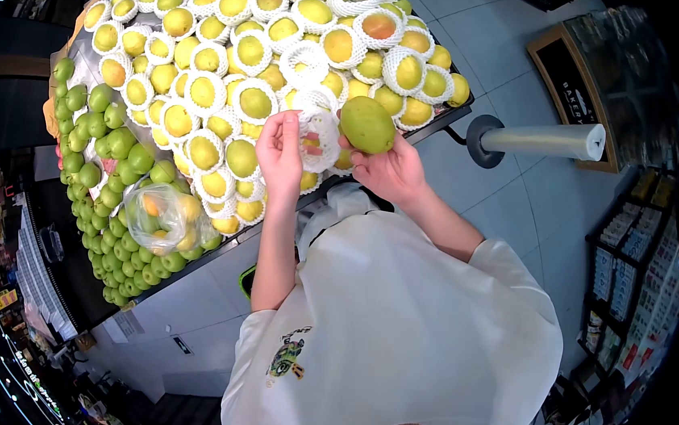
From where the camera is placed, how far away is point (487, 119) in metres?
0.442

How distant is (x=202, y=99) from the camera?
382 mm

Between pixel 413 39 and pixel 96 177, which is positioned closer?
pixel 413 39

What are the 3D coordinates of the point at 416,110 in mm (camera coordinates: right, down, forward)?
(166, -212, 473)

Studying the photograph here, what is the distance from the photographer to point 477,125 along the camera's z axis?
0.451 meters

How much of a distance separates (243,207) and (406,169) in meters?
0.382

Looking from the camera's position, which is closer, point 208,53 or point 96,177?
point 208,53

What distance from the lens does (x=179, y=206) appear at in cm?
47.5

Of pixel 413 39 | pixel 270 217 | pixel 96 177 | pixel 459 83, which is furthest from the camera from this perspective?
pixel 96 177

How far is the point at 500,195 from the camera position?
4.523 feet

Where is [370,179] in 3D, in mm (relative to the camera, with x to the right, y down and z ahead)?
(43, -45, 337)

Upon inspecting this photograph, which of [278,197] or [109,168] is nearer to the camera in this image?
[278,197]

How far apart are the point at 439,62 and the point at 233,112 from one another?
439 millimetres

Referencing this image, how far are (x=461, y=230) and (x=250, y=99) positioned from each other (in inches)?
17.47

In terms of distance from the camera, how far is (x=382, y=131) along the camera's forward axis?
0.267 metres

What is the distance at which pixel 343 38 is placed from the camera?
1.211 ft

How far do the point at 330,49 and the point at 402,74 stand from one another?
0.138 metres

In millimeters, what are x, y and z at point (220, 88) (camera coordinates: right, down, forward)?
(-221, -235, 388)

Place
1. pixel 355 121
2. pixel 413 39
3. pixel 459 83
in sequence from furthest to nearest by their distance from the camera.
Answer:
pixel 459 83
pixel 413 39
pixel 355 121

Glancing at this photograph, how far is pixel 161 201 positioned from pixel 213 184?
17.7cm

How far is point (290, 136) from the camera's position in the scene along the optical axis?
30.9cm

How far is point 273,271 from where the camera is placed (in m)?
0.392

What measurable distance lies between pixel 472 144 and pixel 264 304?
0.523 meters
